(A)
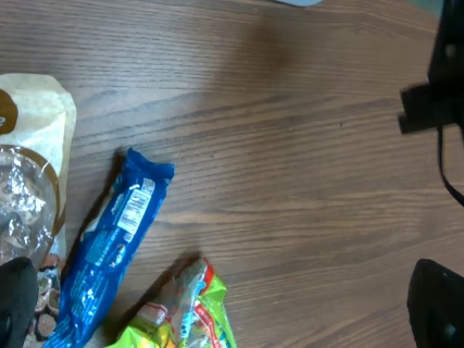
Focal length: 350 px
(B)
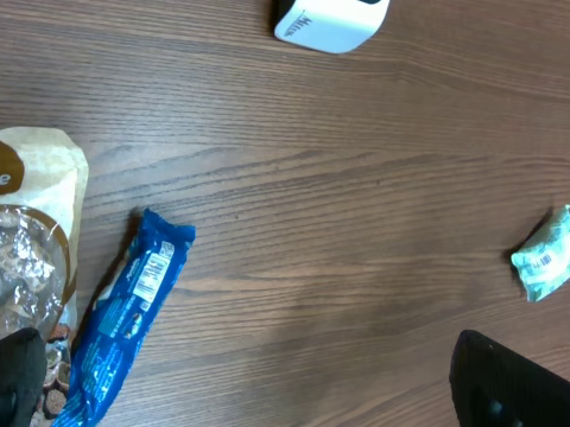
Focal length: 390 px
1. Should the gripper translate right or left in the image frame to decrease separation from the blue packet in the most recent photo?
Left
